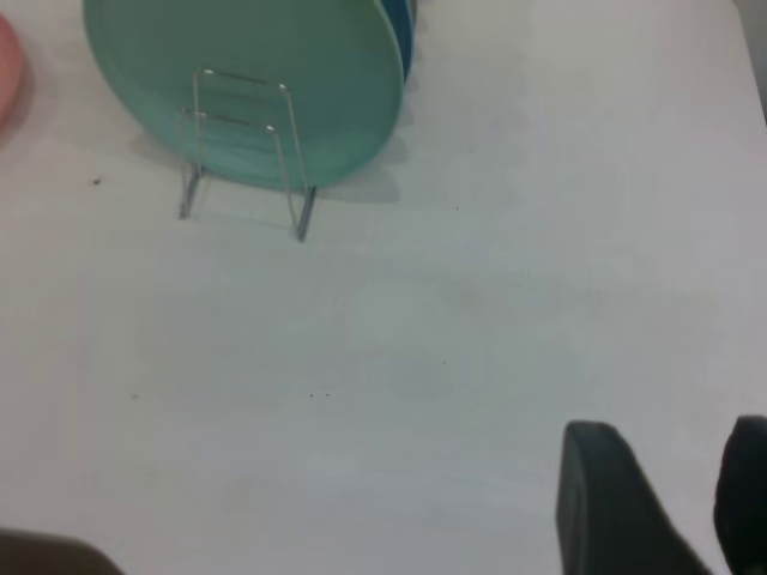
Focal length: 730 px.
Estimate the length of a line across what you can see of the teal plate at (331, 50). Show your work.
Actual size ≈ 19.0 cm
Edge pixels: (118, 94), (402, 94)
Apparent size = 402 - 118 = 284 px
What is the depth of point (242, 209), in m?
0.524
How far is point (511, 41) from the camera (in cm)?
64.0
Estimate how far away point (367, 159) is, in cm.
49.3
